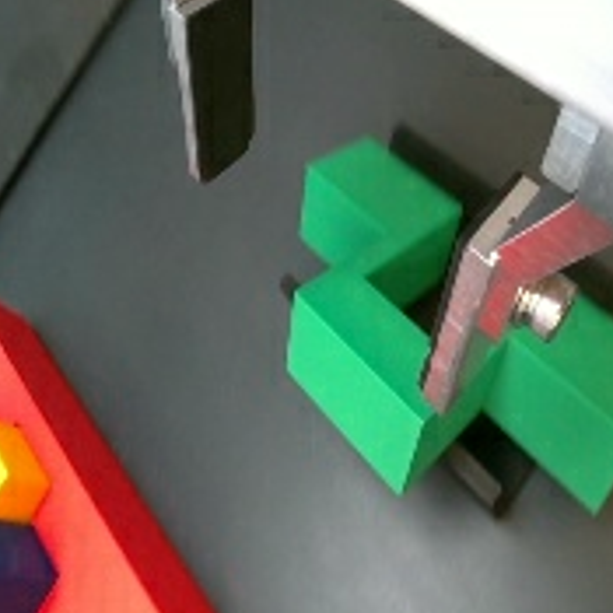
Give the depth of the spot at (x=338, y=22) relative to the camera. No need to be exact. 36 centimeters.
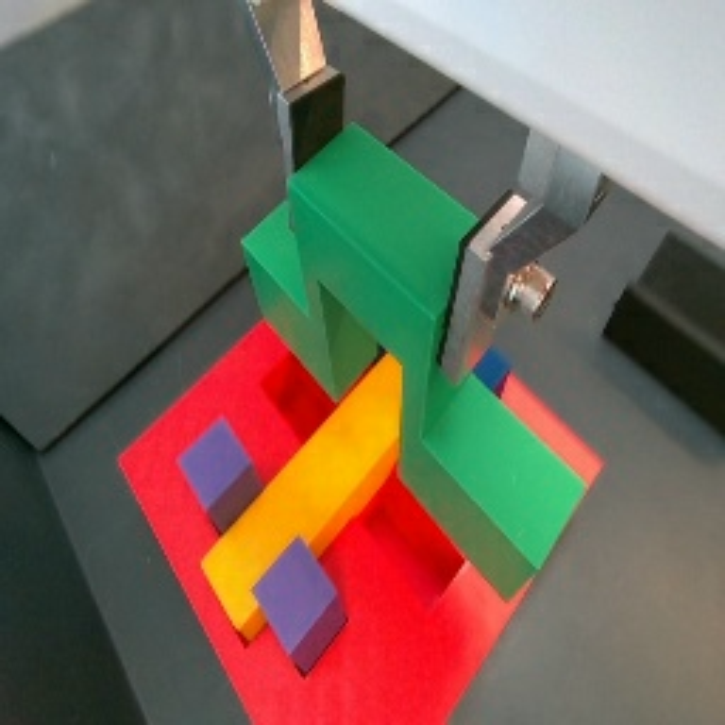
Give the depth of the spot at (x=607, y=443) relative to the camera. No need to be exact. 34 centimeters.
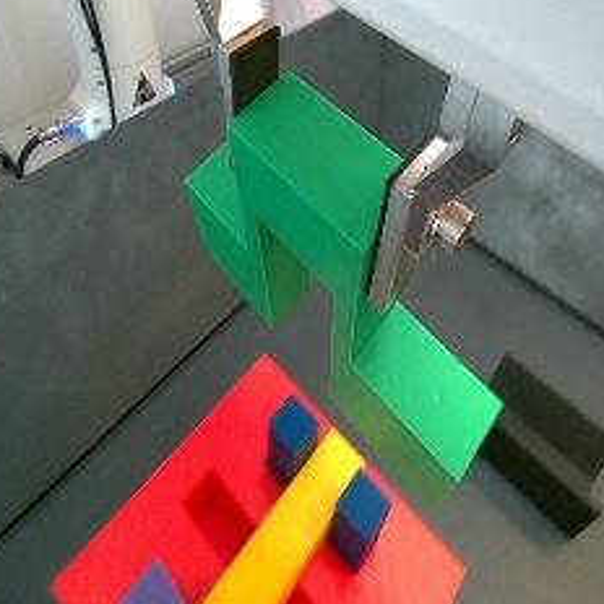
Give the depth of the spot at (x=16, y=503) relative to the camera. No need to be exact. 37 centimeters.
